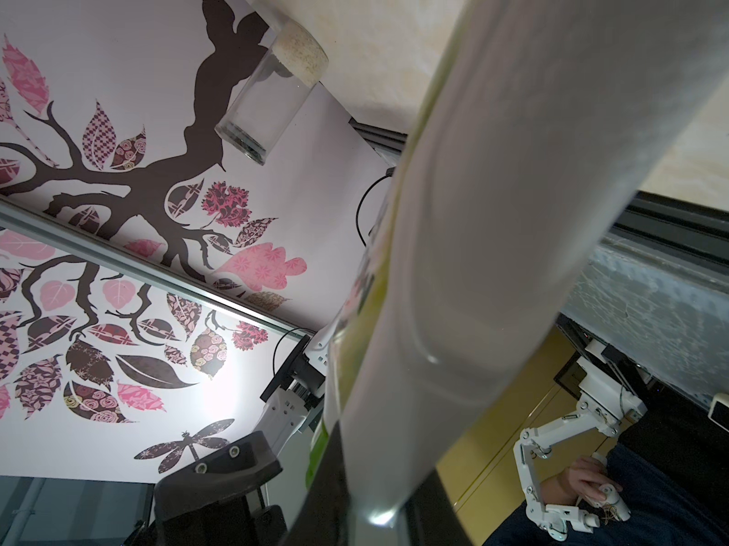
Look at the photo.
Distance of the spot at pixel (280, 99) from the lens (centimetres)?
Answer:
38.4
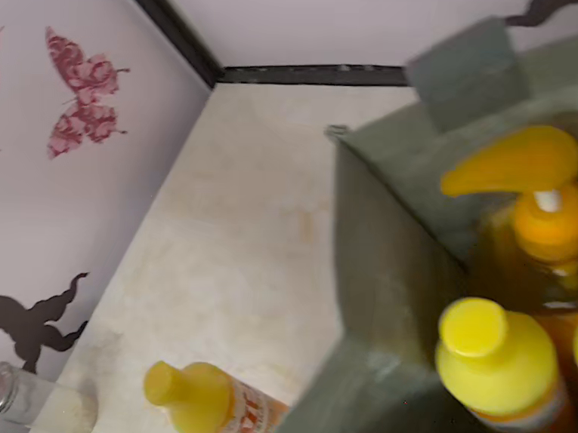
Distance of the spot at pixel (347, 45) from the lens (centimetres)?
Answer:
74.1
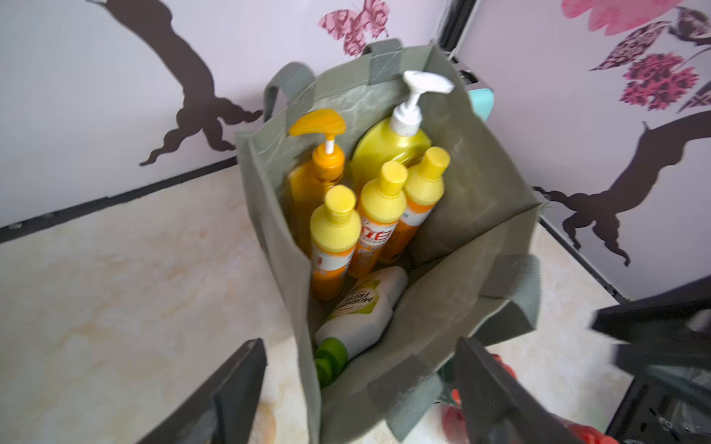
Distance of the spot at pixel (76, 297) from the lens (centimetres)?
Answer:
35.7
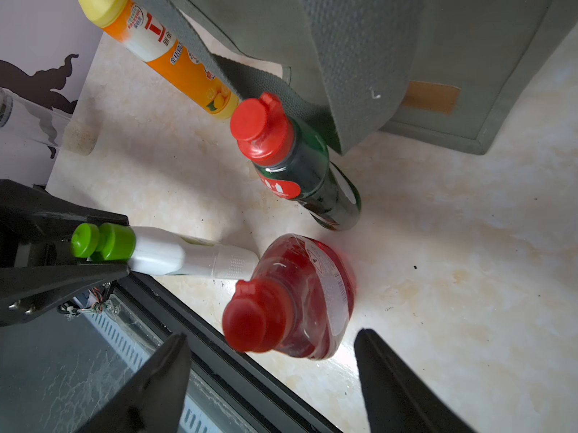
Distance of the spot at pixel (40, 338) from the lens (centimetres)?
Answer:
48.4
